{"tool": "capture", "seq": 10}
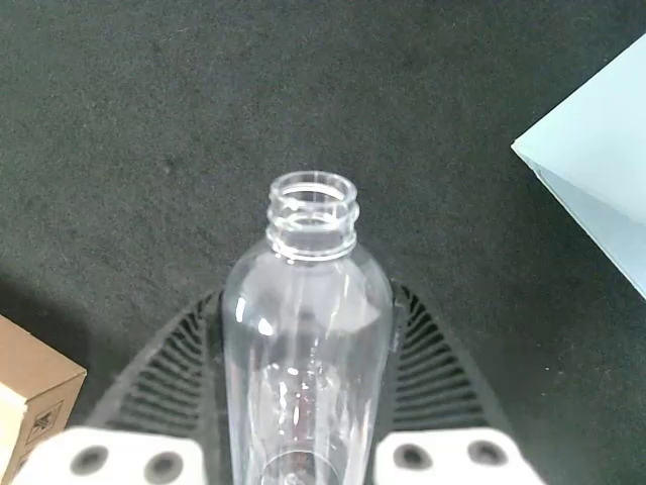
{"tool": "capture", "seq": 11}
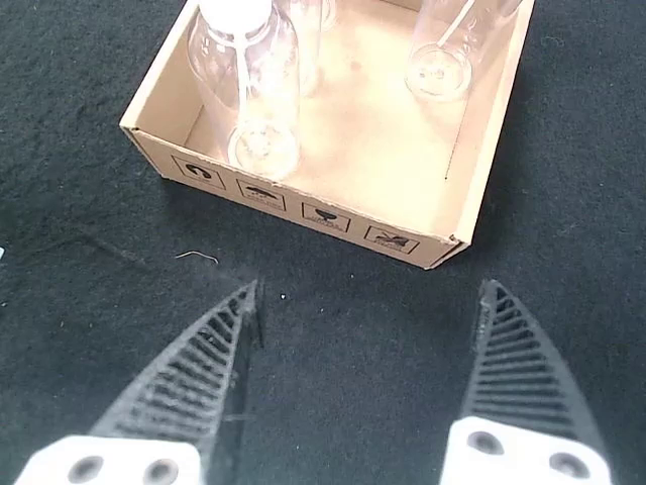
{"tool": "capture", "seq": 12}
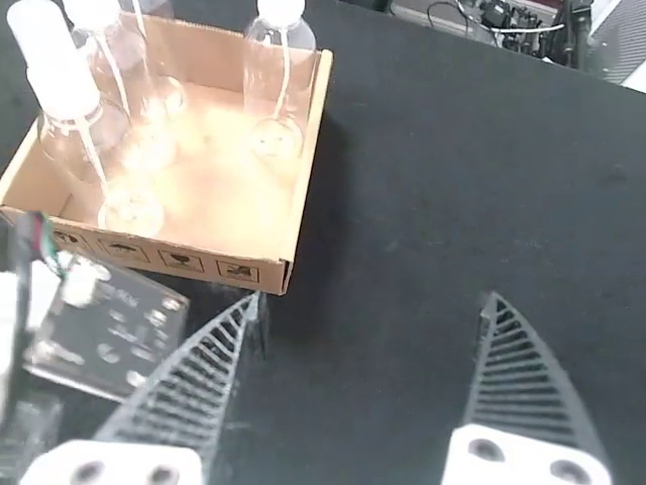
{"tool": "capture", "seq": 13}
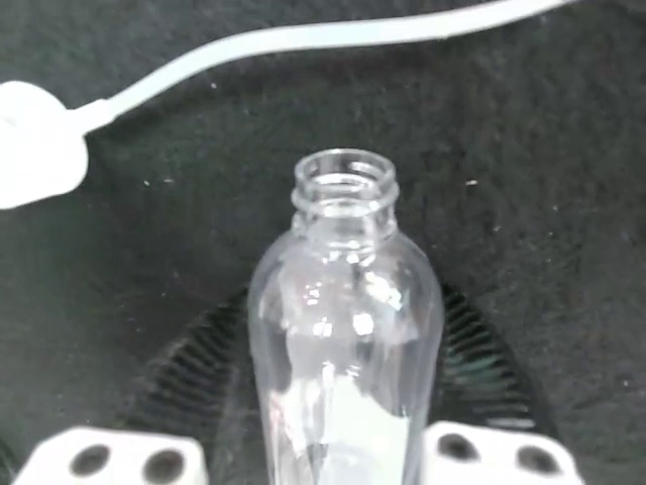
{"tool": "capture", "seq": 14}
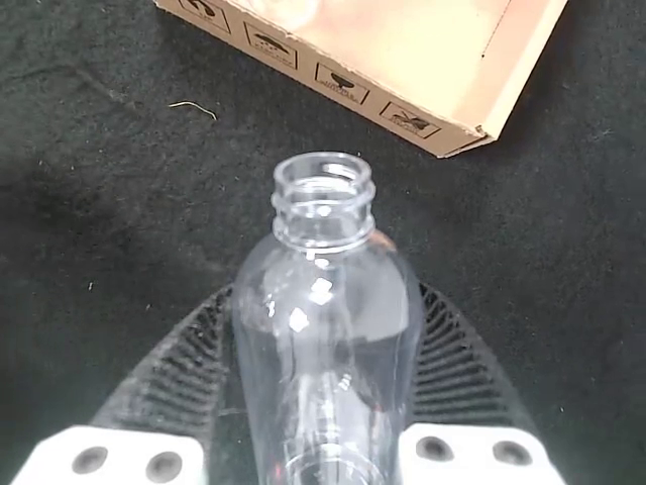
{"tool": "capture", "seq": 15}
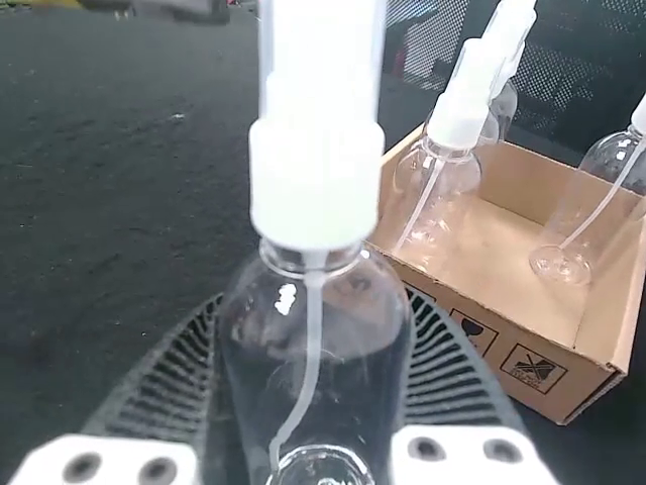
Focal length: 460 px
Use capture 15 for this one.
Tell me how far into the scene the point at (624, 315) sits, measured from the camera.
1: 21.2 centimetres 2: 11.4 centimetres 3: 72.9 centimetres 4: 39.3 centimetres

1

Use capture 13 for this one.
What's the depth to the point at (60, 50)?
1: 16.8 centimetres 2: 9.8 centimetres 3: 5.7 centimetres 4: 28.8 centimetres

2

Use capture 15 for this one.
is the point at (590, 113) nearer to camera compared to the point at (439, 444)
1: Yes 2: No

2

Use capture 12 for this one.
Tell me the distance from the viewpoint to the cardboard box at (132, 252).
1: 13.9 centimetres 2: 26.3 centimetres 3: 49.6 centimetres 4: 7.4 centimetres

2

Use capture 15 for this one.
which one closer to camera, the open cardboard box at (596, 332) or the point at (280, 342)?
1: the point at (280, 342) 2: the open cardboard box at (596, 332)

1

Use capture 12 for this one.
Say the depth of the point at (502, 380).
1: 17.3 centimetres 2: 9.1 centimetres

2

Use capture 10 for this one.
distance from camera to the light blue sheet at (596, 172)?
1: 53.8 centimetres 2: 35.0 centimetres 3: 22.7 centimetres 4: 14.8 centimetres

3

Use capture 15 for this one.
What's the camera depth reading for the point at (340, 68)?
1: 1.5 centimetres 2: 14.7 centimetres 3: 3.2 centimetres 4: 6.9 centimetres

4

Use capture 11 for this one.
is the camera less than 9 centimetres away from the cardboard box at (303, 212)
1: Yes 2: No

2

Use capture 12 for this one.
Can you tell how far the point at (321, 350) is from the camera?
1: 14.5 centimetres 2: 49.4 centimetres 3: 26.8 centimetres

3

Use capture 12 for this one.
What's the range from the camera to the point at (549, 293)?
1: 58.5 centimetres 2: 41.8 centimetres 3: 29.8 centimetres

3

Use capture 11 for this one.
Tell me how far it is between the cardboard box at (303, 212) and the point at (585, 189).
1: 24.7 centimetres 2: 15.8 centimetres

2

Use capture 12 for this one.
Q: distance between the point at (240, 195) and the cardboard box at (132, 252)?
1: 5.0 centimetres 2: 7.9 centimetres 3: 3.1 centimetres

2

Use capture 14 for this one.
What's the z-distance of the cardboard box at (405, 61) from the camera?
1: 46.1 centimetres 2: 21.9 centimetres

2

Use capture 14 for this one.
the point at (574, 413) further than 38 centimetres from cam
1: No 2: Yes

1

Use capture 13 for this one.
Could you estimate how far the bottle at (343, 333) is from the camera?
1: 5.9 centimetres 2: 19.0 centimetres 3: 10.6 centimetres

3

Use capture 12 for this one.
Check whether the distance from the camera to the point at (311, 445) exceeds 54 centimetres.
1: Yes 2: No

2

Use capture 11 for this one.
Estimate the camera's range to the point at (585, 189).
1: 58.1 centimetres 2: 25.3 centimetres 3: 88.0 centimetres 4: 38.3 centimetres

2

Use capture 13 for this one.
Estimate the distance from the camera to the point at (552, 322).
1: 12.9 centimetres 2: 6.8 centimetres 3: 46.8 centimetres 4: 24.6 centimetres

1

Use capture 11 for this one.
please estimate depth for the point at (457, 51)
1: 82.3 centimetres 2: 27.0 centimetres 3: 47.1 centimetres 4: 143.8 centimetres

2

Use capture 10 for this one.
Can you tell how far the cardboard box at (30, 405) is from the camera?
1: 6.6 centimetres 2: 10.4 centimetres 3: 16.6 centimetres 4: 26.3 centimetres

4

